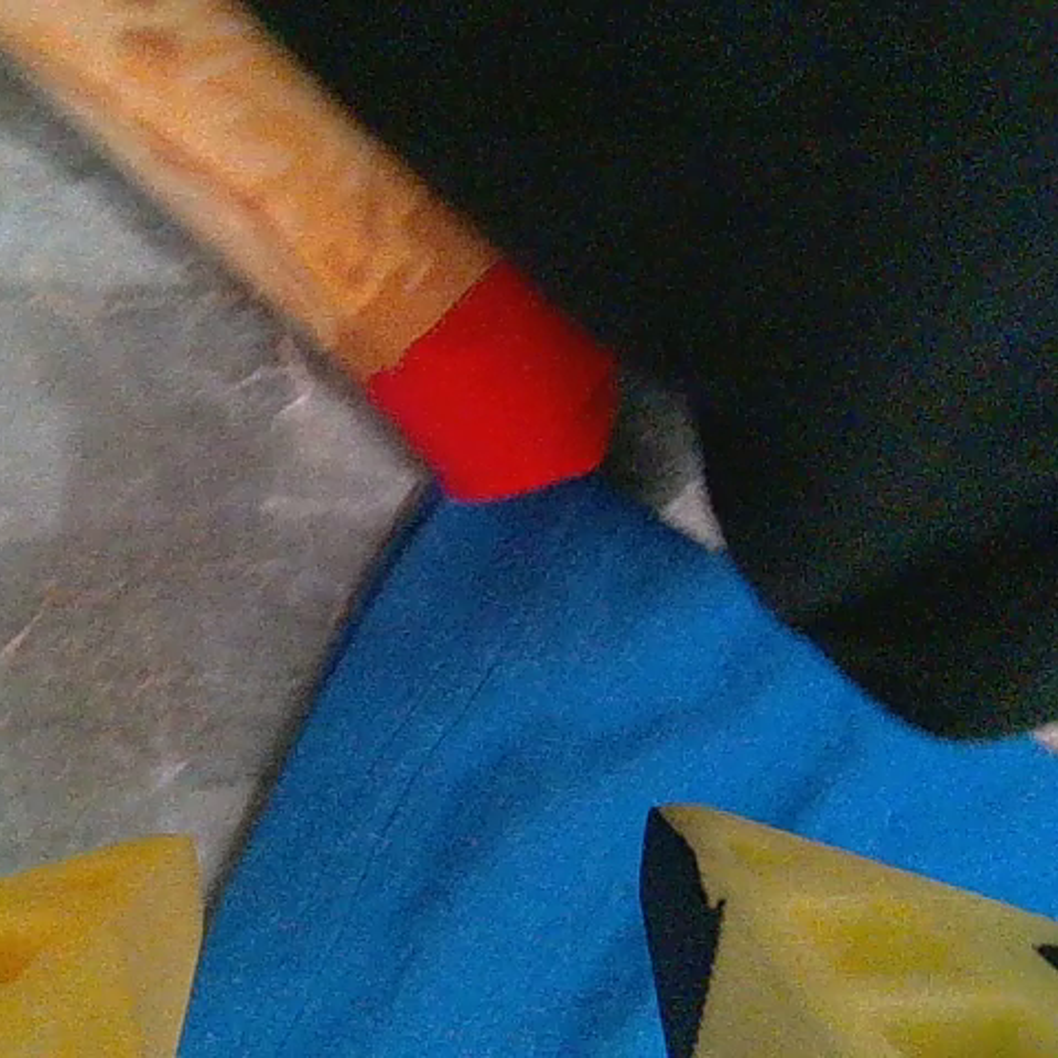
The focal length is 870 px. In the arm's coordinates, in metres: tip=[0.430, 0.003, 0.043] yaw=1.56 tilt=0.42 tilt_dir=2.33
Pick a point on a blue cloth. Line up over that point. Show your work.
Blue cloth: pixel (530, 750)
Where the gripper would land: (357, 749)
Error right in the image ≈ 0.025 m
Error up in the image ≈ -0.004 m
Image right, in the arm's axes = (cos(yaw), sin(yaw)) = (cos(1.56), sin(1.56)) = (0.011, 1.000)
Image up, in the arm's axes = (-sin(yaw), cos(yaw)) = (-1.000, 0.011)
Move = error right × image right + error up × image up = 0.025 × (0.011, 1.000) + (-0.004) × (-1.000, 0.011) = (0.004, 0.025) m
New position = tip + move = (0.430, 0.003) + (0.004, 0.025) = (0.434, 0.028) m
Distance to move = √(0.004² + 0.025²) = 0.025 m
Lined up to begin with (within 0.02 m)? 0.025 ≥ 0.02, so no
